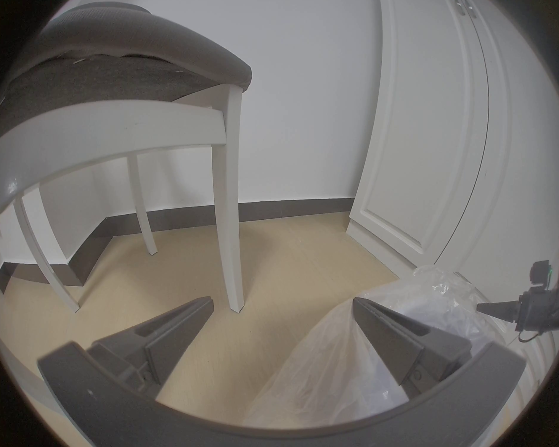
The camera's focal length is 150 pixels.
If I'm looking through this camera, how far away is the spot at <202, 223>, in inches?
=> around 24.4 inches
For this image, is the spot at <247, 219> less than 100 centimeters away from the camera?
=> yes
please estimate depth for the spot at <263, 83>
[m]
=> around 0.436 meters
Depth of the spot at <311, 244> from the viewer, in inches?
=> around 23.7 inches
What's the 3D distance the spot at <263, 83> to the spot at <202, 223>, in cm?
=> around 60.5 centimeters
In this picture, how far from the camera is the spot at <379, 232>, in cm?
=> around 52.3 centimeters
